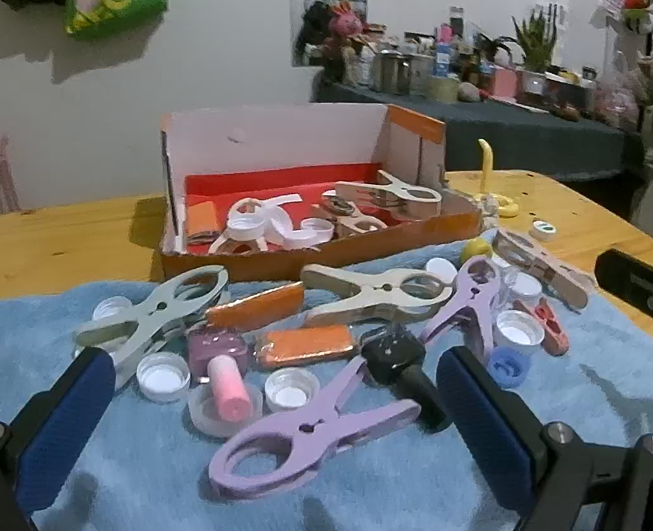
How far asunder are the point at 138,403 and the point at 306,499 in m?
0.110

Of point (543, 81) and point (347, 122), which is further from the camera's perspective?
point (543, 81)

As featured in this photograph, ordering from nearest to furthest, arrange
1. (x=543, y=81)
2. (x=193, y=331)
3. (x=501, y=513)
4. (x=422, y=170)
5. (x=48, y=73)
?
1. (x=501, y=513)
2. (x=193, y=331)
3. (x=422, y=170)
4. (x=48, y=73)
5. (x=543, y=81)

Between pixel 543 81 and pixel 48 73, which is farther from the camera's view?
pixel 543 81

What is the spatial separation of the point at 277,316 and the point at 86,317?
14.3cm

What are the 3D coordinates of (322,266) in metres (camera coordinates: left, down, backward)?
(0.003, 0.001, -0.287)

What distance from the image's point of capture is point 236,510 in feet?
0.506

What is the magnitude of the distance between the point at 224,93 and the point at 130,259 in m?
1.048

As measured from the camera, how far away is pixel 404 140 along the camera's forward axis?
0.450 meters

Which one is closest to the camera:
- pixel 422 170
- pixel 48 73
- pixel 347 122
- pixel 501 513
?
pixel 501 513

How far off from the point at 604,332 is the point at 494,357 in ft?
0.403

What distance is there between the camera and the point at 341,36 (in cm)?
120.3

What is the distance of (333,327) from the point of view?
0.257 m

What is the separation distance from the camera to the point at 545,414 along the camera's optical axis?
20.5 cm

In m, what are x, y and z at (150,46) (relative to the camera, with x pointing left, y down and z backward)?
(0.553, -0.706, -1.025)

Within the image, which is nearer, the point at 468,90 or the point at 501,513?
the point at 501,513

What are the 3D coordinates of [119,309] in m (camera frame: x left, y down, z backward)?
(0.149, 0.034, -0.254)

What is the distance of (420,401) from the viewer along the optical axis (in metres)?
0.207

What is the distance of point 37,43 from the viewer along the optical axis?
2.789 feet

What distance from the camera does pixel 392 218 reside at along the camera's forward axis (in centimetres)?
41.0

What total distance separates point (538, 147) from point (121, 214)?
1.015 m

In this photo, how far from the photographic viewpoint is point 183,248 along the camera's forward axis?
342 mm

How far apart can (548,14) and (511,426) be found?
202.2cm
